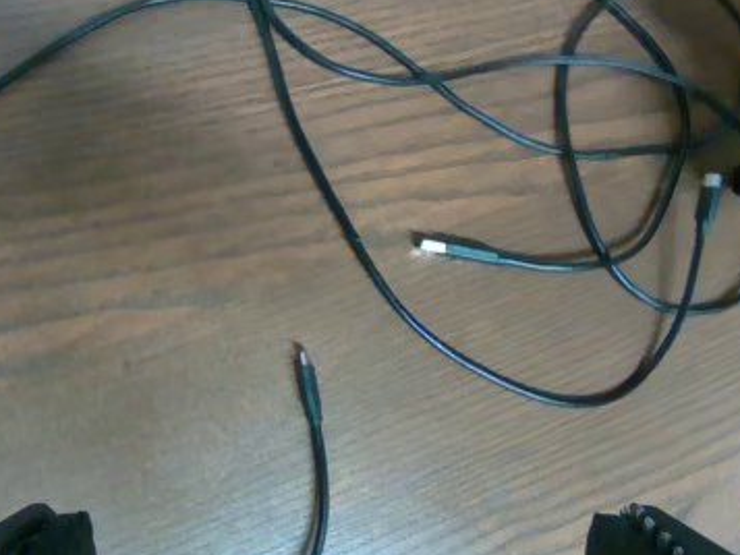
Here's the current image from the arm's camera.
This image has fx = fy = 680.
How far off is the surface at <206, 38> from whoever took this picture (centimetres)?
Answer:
About 34.4 centimetres.
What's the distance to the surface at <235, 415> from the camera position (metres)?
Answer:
The depth is 0.302 metres.
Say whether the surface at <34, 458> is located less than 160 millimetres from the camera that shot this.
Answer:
No.
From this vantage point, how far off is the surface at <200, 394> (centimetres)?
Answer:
Around 30.0 centimetres.
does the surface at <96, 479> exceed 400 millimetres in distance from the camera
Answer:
No.
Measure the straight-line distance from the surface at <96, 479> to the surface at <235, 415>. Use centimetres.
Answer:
They're about 6.5 centimetres apart.
